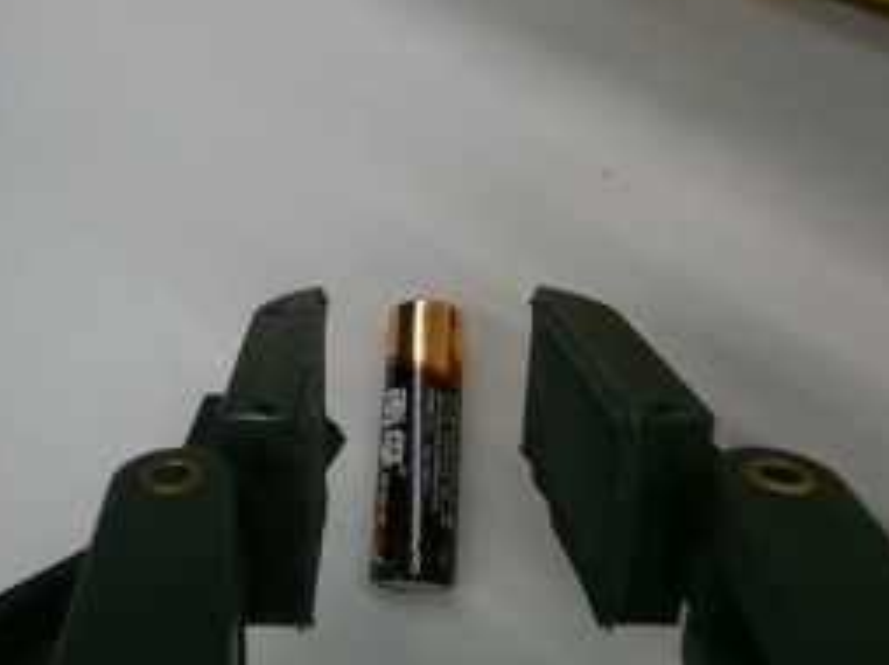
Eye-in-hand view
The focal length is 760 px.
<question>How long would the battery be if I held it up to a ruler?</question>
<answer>Best guess, 4.9 cm.</answer>
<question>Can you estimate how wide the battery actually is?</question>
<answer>About 1.4 cm, judging by the image.</answer>
